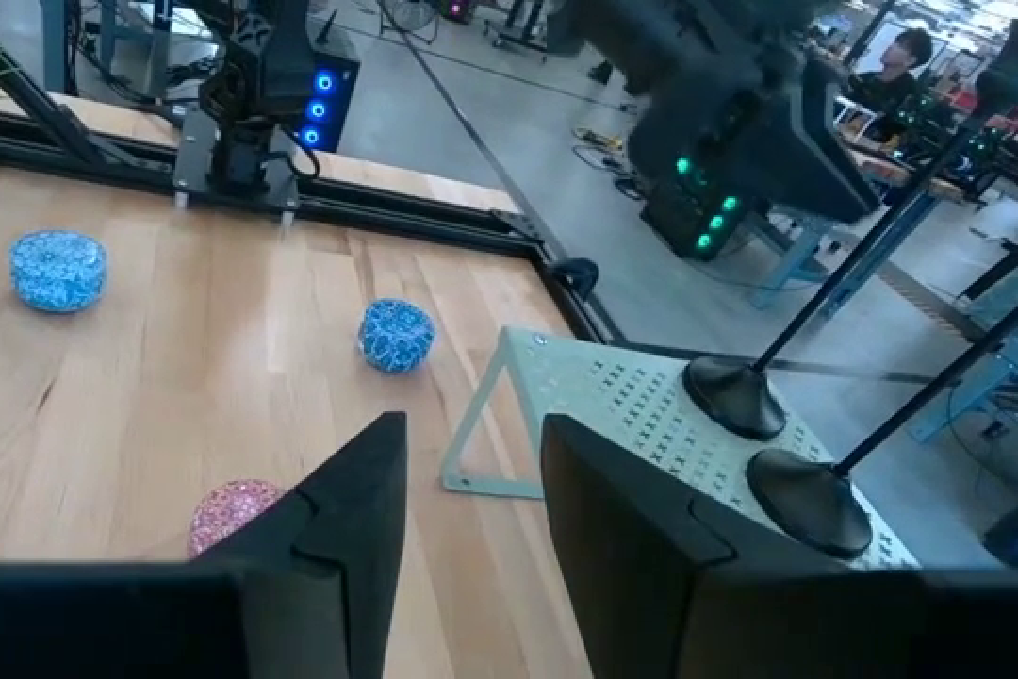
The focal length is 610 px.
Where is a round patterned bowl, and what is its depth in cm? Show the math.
Position in the image: (240, 500)
Opposite edges: (189, 536), (265, 481)
Apparent span = √((265 − 189)² + (536 − 481)²) = 94 px
Actual span ≈ 4.9 cm
Depth = focal length × actual span / apparent span = 610 × 4.9 / 94 = 31.8 cm
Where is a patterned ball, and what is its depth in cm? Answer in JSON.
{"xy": [59, 257], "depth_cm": 43.8}
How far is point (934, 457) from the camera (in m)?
2.531
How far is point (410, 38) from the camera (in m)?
4.993
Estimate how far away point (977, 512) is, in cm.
231.0
